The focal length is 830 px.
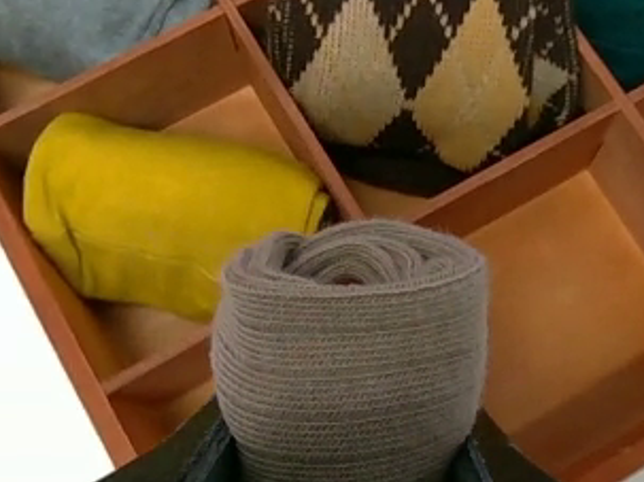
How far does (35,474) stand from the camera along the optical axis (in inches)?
10.38

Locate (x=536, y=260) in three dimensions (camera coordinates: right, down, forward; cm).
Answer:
(7.1, 0.6, 26.9)

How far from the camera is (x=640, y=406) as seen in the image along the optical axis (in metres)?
0.25

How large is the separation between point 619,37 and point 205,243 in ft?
0.45

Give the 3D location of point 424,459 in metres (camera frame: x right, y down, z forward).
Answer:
(0.014, 0.030, 0.112)

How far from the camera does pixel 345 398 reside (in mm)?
107

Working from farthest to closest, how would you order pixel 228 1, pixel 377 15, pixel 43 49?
pixel 43 49 → pixel 228 1 → pixel 377 15

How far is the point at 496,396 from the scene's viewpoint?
0.26m

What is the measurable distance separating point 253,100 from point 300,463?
0.20m

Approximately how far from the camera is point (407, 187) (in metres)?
0.26

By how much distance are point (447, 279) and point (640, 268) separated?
17.7 cm

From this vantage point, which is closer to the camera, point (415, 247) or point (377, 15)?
point (415, 247)

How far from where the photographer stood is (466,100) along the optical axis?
0.24 metres

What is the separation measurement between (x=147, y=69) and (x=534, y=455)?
0.548 feet

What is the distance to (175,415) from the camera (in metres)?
0.26

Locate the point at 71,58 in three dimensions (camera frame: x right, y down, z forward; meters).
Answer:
(-0.078, -0.057, 0.272)

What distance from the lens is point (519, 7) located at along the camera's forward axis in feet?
0.76

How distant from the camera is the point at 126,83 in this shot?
0.855ft

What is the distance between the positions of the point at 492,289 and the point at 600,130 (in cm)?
6.2

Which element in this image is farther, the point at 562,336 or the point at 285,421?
the point at 562,336

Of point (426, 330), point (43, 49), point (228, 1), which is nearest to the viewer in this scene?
point (426, 330)

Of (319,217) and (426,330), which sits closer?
(426,330)

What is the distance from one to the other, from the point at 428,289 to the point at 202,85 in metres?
0.19
